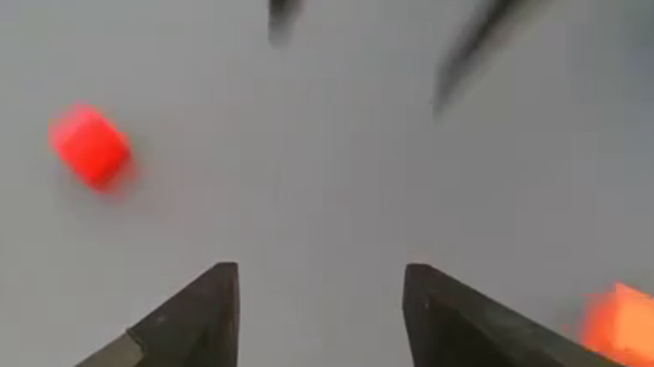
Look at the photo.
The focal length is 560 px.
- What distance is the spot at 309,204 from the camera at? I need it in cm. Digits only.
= 31.9
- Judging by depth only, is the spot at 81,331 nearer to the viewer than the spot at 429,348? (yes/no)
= No.
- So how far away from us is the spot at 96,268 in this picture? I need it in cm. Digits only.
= 29.2
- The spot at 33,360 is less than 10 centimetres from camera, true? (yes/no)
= No.
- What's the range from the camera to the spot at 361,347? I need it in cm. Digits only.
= 28.7
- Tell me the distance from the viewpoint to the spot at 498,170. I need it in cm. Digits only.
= 34.0
